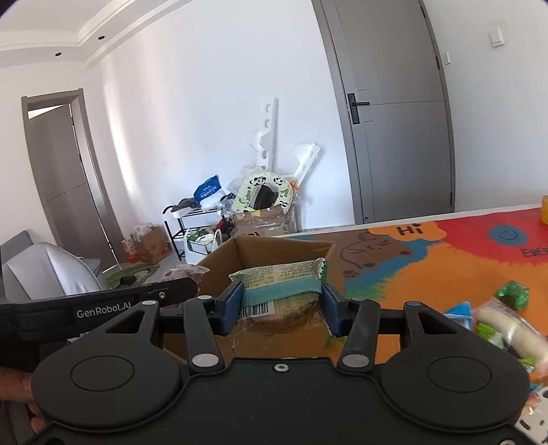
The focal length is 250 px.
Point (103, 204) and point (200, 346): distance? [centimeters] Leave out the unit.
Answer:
286
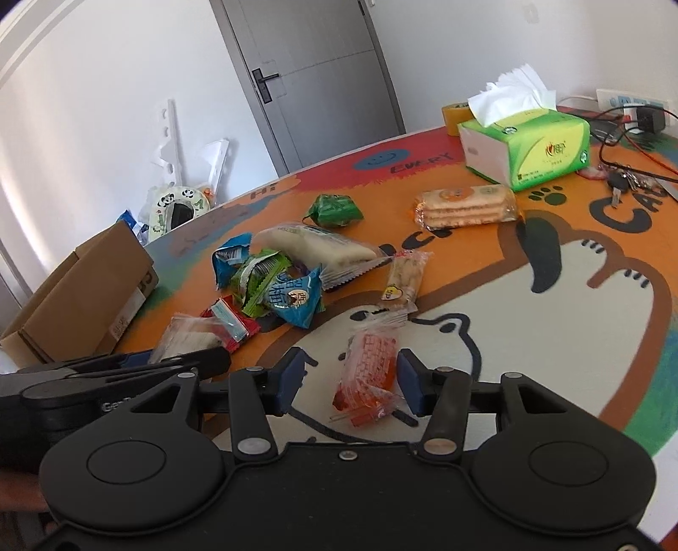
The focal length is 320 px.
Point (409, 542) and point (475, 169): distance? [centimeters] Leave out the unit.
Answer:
37
